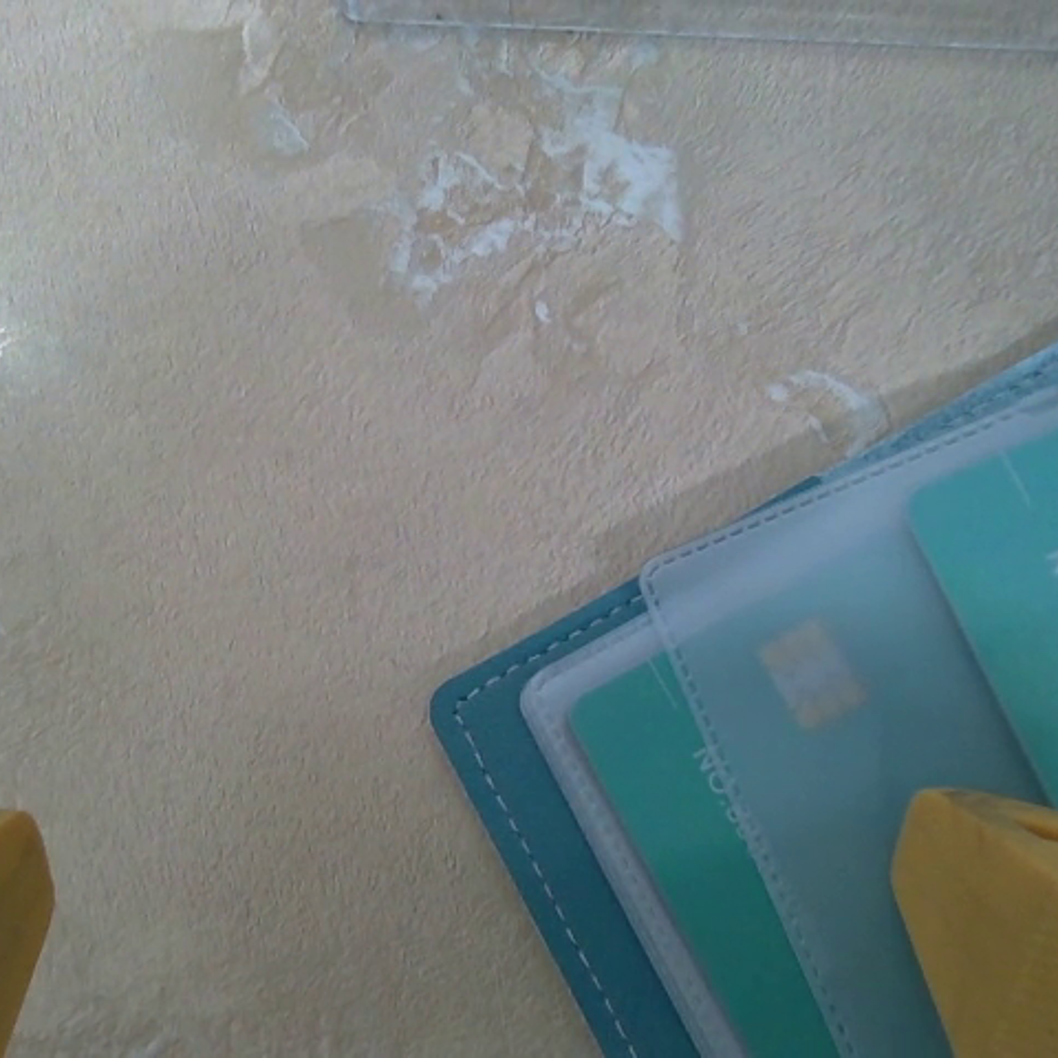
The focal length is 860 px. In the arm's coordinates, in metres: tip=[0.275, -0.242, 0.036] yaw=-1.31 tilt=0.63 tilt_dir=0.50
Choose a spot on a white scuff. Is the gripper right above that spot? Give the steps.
White scuff: at (865, 419)
Going straight down, the gripper lands at: (484, 812)
Error right in the picture ≈ 0.050 m
Error up in the picture ≈ 0.050 m
Picture right, in the arm's axes = (cos(yaw), sin(yaw)) = (cos(-1.31), sin(-1.31)) = (0.258, -0.966)
Picture up, in the arm's axes = (-sin(yaw), cos(yaw)) = (0.966, 0.258)
Move = error right · picture right + error up · picture up = 0.050 · (0.258, -0.966) + 0.050 · (0.966, 0.258) = (0.061, -0.035) m
New position = tip + move = (0.275, -0.242) + (0.061, -0.035) = (0.336, -0.277) m
Length of the move = √(0.061² + (-0.035)²) = 0.070 m
Lined up (within 0.02 m)? 0.070 ≥ 0.02, so no
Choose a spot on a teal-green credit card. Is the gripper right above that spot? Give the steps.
Teal-green credit card: at (638, 739)
Going straight down, the gripper lands at: (484, 812)
Error right in the picture ≈ 0.019 m
Error up in the picture ≈ 0.009 m
Picture right, in the arm's axes = (cos(yaw), sin(yaw)) = (cos(-1.31), sin(-1.31)) = (0.258, -0.966)
Picture up, in the arm's axes = (-sin(yaw), cos(yaw)) = (0.966, 0.258)
Move = error right · picture right + error up · picture up = 0.019 · (0.258, -0.966) + 0.009 · (0.966, 0.258) = (0.014, -0.016) m
New position = tip + move = (0.275, -0.242) + (0.014, -0.016) = (0.289, -0.258) m
Length of the move = √(0.014² + (-0.016)²) = 0.021 m
Lined up (within 0.02 m)? 0.021 ≥ 0.02, so no
